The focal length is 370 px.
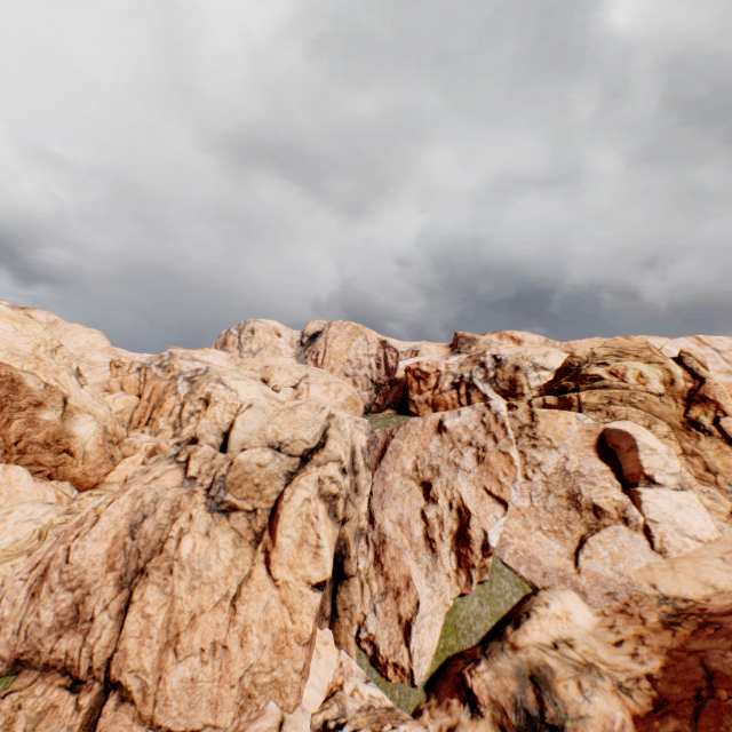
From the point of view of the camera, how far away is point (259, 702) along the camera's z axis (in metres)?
9.02

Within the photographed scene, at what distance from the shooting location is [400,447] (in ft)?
46.0

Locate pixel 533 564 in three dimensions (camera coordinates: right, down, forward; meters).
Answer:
(5.30, 6.27, 11.57)

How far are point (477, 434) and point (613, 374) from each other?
7.90m

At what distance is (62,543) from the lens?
12812 millimetres

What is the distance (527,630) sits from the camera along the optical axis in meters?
9.52

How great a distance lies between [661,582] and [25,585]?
19662mm

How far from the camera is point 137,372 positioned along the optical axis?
7000cm

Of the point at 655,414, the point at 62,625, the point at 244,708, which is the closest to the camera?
the point at 244,708

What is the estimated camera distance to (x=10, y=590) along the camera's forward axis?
12047mm

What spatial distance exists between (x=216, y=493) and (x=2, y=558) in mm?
12807

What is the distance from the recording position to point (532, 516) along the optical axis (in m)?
12.7

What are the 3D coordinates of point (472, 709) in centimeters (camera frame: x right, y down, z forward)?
(249, 800, 852)

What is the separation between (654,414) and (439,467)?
395 inches

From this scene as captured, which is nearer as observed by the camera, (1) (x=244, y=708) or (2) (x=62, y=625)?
(1) (x=244, y=708)

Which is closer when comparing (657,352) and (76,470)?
(657,352)

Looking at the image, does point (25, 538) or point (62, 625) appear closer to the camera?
point (62, 625)

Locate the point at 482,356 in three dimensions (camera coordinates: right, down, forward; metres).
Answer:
(21.75, -1.82, 68.56)

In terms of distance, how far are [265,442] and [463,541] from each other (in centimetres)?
733

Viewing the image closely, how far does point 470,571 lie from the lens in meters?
11.0

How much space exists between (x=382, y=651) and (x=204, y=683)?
4.65 m

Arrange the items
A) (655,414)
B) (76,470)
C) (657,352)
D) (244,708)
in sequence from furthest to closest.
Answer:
1. (76,470)
2. (657,352)
3. (655,414)
4. (244,708)

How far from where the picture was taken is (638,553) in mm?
11141
